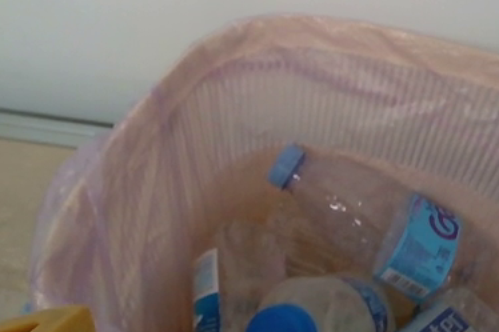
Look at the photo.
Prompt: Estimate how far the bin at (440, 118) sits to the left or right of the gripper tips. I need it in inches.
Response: 3 right

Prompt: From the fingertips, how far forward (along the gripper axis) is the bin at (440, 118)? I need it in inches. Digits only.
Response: 9

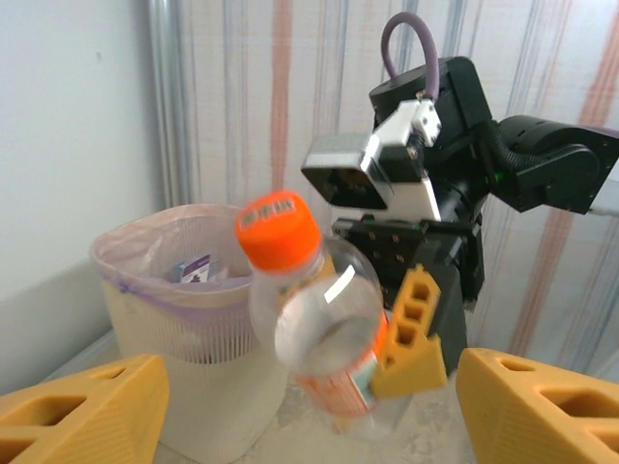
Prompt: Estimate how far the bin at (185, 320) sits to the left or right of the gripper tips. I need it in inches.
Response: 5 left

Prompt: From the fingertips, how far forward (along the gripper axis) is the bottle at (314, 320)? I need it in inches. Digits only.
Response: 2

